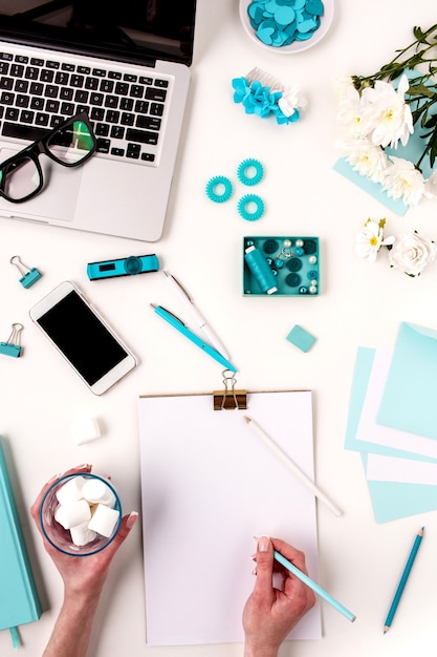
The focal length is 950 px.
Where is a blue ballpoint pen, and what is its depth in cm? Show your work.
Location: (192, 336)
Edges: (151, 303), (236, 371)
Size in pixels = √((236 - 151)² + (371 - 303)²) = 109 px
True size ≈ 12.7 cm
Depth = focal length × true size / size in pixels = 950 × 12.7 / 109 = 110.7 cm
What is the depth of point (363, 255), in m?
1.129
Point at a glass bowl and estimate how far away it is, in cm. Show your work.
Location: (65, 534)
Edges: (55, 482), (96, 551)
Size in pixels = √((96 - 55)² + (551 - 482)²) = 80 px
True size ≈ 8.8 cm
Depth = focal length × true size / size in pixels = 950 × 8.8 / 80 = 104.5 cm
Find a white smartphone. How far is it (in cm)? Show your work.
Location: (83, 337)
Edges: (47, 295), (118, 380)
Size in pixels = √((118 - 47)² + (380 - 295)²) = 111 px
True size ≈ 13.0 cm
Depth = focal length × true size / size in pixels = 950 × 13.0 / 111 = 111.3 cm
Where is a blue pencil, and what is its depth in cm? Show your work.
Location: (403, 579)
Edges: (384, 633), (422, 527)
Size in pixels = √((422 - 384)² + (633 - 527)²) = 113 px
True size ≈ 13.3 cm
Depth = focal length × true size / size in pixels = 950 × 13.3 / 113 = 111.8 cm
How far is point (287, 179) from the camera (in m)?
1.134
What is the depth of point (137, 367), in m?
1.119
